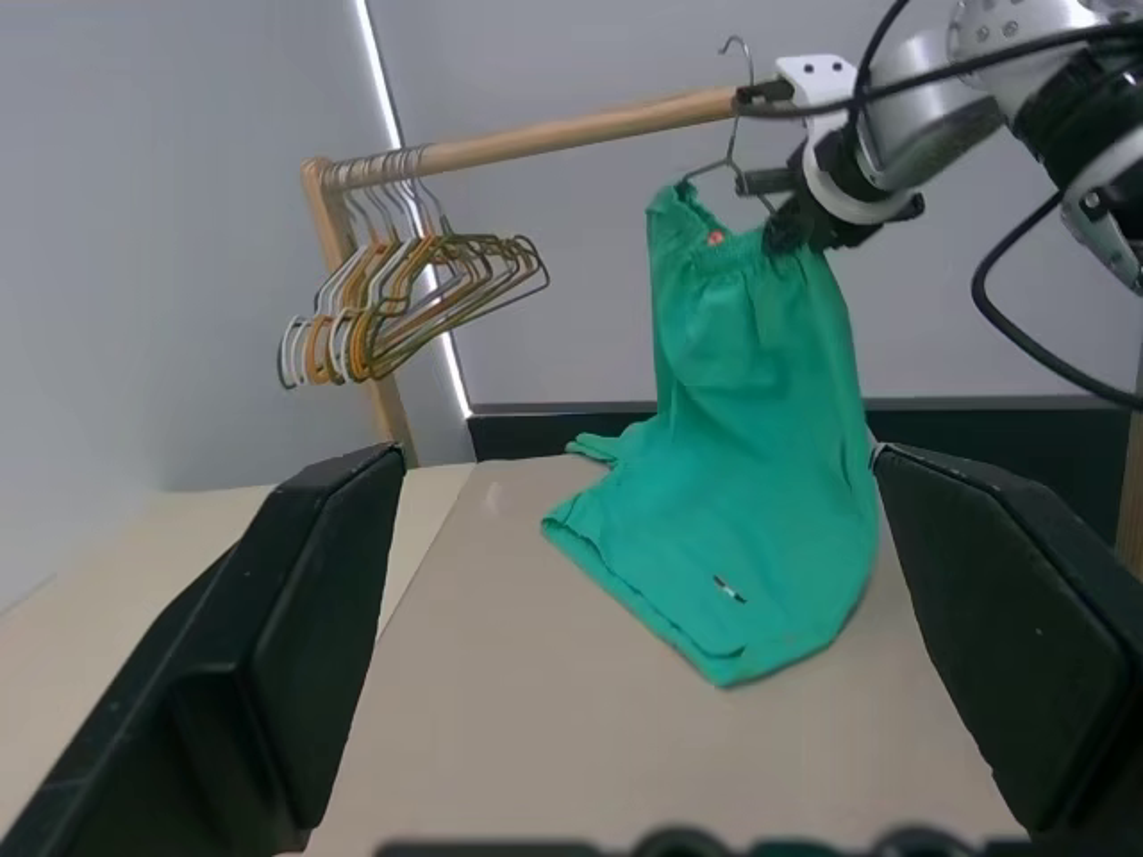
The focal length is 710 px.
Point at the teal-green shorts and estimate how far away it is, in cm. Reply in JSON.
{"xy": [761, 447], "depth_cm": 54.9}
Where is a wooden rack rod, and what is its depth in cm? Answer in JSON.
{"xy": [534, 136], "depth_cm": 66.7}
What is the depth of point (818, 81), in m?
0.395
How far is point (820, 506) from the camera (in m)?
0.502
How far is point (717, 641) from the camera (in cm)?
41.4
